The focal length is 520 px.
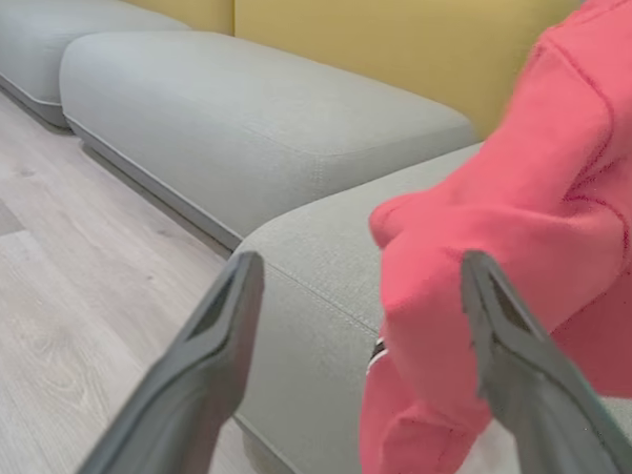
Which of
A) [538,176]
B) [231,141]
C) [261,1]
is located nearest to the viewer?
[538,176]

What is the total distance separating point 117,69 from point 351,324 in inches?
44.53

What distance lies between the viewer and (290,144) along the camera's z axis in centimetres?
92.9

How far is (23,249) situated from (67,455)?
1.904 ft

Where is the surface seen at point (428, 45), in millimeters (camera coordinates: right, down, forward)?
(287, -495, 1281)

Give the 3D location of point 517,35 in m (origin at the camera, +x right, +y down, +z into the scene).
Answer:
(0.458, -0.462, 1.108)

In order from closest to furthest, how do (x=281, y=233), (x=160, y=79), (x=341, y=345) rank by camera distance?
1. (x=341, y=345)
2. (x=281, y=233)
3. (x=160, y=79)

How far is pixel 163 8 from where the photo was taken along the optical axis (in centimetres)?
216.5

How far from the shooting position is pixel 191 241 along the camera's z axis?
1241 mm

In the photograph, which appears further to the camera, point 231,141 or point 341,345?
point 231,141

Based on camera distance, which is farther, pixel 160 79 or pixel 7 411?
pixel 160 79

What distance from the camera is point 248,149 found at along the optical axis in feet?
3.248

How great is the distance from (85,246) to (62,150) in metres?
0.602

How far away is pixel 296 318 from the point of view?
54.7 cm

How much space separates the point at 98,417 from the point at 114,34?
115.3 centimetres

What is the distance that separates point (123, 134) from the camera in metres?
1.351

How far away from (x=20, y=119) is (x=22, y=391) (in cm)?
132.7

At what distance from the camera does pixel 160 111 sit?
119.5 centimetres

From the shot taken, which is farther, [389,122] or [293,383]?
[389,122]

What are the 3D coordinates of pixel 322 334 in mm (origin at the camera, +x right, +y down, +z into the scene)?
(7, 96, 522)

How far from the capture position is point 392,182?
743 mm

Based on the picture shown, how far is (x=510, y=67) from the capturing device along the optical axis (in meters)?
1.133

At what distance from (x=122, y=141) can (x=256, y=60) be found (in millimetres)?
402
